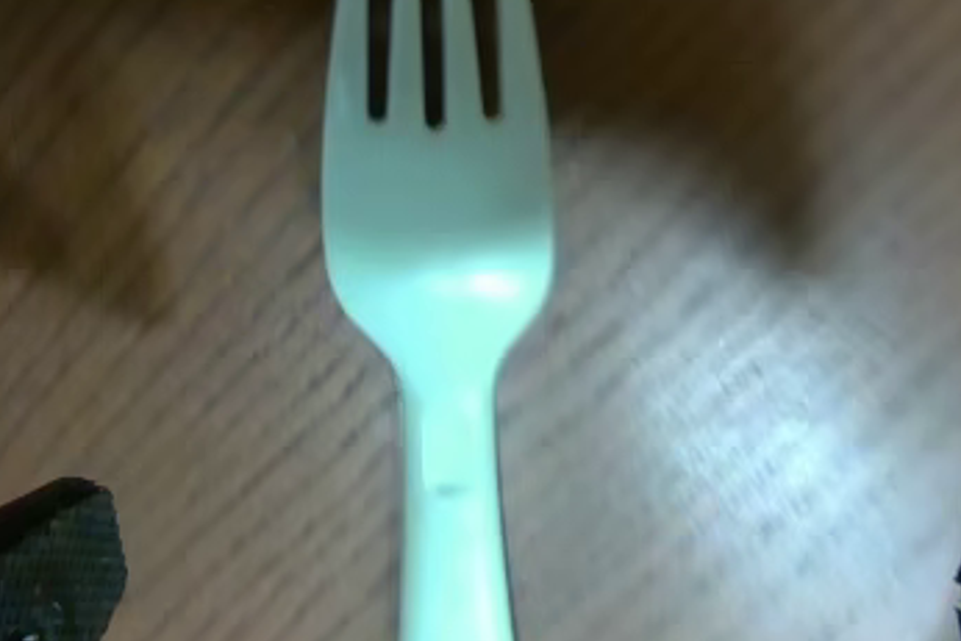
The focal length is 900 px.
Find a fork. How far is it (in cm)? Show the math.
Location: (434, 190)
Endpoints: (345, 312), (537, 312)
Apparent size = 537 − 345 = 192 px
Actual size ≈ 2.2 cm
Distance = focal length × actual size ÷ apparent size = 900 × 2.2 ÷ 192 = 10.3 cm
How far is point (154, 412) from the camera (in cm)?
11.9
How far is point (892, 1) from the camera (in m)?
0.103
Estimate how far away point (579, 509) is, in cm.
12.9
